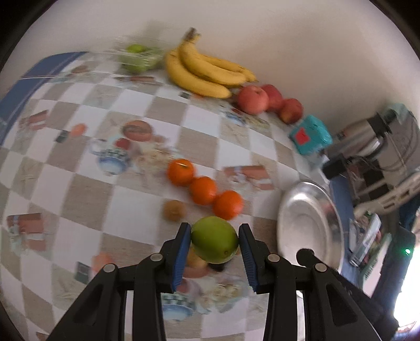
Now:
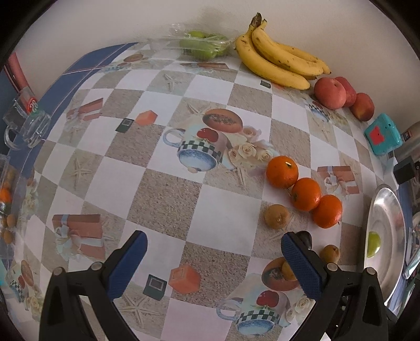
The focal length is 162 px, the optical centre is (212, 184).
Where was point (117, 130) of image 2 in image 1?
[56, 140]
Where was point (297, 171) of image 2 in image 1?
[193, 171]
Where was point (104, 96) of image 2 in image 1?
[49, 108]
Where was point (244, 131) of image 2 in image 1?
[154, 140]
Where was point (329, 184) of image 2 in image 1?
[235, 182]
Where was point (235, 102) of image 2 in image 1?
[152, 113]
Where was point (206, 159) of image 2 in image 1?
[118, 164]
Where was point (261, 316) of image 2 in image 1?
[175, 301]
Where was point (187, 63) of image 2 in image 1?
[120, 77]
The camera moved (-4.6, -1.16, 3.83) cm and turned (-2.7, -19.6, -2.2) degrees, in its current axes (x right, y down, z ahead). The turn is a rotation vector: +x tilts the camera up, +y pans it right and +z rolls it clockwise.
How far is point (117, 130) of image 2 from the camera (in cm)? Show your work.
Match in image 1: (56, 140)
Lens distortion: too large to triangulate
Depth by eye: about 18.3 cm
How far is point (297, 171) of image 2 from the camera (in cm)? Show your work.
Match in image 1: (193, 171)
Lens distortion: too large to triangulate
Depth by eye: about 15.6 cm
